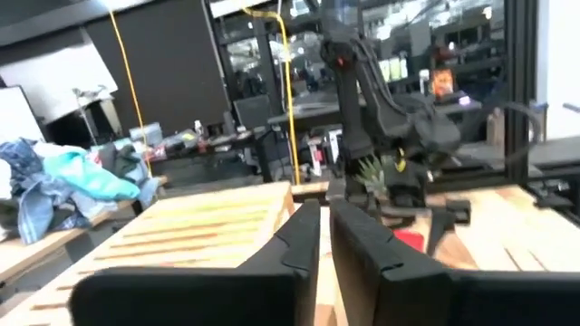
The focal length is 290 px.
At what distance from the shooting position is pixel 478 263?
473 mm

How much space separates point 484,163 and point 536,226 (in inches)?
10.61

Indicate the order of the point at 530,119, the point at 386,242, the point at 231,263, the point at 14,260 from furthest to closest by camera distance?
the point at 14,260, the point at 530,119, the point at 231,263, the point at 386,242

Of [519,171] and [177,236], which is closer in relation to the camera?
[177,236]

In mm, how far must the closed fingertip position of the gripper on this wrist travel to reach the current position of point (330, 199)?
702

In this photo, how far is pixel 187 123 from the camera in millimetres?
3276

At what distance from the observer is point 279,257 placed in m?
0.064

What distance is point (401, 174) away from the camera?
449 millimetres

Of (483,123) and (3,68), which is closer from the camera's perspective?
(483,123)

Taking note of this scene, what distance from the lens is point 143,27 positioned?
10.101 ft

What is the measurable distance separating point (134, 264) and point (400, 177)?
1.261ft

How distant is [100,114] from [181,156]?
6.118 ft

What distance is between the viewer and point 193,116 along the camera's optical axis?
326.2cm

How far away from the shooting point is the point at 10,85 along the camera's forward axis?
3.432m

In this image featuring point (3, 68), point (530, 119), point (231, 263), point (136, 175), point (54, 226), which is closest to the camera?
point (231, 263)

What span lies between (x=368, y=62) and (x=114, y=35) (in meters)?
3.506

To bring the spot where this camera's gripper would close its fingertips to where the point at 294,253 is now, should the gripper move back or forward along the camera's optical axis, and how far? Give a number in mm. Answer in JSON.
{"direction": "back", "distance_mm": 44}

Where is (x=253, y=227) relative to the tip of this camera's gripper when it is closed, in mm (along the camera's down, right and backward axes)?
(61, -62, -277)

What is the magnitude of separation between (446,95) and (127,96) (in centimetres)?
334.6

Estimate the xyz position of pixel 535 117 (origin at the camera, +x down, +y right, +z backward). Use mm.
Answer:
(-107, 521, -624)

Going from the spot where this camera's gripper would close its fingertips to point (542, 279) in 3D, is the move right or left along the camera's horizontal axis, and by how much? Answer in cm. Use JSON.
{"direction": "right", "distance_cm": 2.0}

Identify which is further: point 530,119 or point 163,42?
point 163,42

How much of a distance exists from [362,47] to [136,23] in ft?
10.918

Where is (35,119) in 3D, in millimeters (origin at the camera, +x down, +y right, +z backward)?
(-583, -3135, -3538)

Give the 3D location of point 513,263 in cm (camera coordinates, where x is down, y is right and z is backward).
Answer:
(15.2, 34.8, -45.8)

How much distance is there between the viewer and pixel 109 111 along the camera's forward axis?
11.491 ft

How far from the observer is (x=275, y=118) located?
4.254 feet
